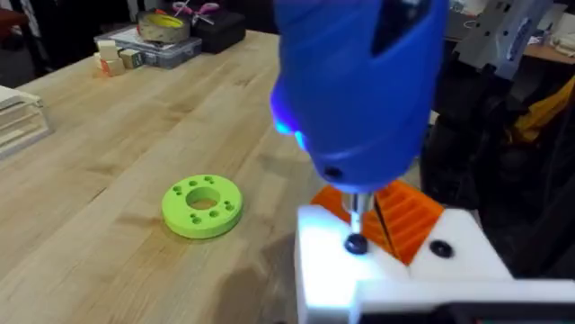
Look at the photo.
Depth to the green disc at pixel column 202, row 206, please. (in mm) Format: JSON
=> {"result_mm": 380}
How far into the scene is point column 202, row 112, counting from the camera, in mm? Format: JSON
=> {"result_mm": 563}
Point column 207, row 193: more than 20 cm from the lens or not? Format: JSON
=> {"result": true}
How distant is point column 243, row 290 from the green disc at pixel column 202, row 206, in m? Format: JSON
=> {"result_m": 0.117}
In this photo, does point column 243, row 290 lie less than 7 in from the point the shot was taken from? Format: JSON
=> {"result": false}
